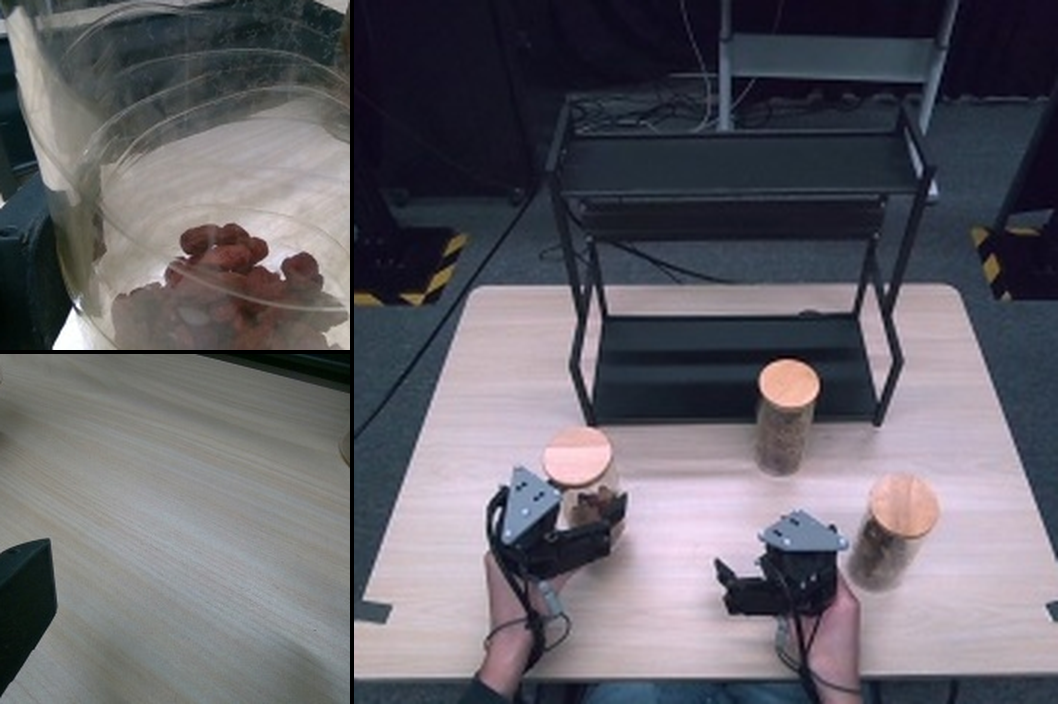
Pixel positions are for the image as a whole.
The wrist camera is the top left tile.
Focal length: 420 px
Measure the spot at (269, 341) to the spot at (127, 347), straight line.
[A] 1 inch [B] 4 inches [C] 9 inches [D] 2 inches
Answer: A
Along the viewing direction, how far away is the spot at (112, 310)?
[A] 4 inches [B] 3 inches
Answer: B
Could you check if the spot at (37, 312) is closer to the camera than 1.3 inches?
[A] Yes [B] No
Answer: B
Checking: how far is the spot at (255, 249) from my camera right now?
[A] 4 inches [B] 1 inch [C] 7 inches [D] 2 inches
Answer: D
Depth estimate for the spot at (43, 325), please.
[A] 2 inches [B] 1 inch [C] 3 inches [D] 5 inches
Answer: C
